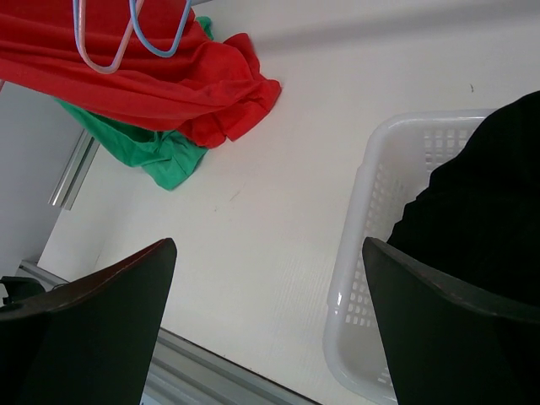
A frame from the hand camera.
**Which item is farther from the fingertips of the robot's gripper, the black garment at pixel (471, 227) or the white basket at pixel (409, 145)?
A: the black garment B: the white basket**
B

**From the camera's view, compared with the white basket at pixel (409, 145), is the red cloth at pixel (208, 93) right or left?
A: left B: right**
A

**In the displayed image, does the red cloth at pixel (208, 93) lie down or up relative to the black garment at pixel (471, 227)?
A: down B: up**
B

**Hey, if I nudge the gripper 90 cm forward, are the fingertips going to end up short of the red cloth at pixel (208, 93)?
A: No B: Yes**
A

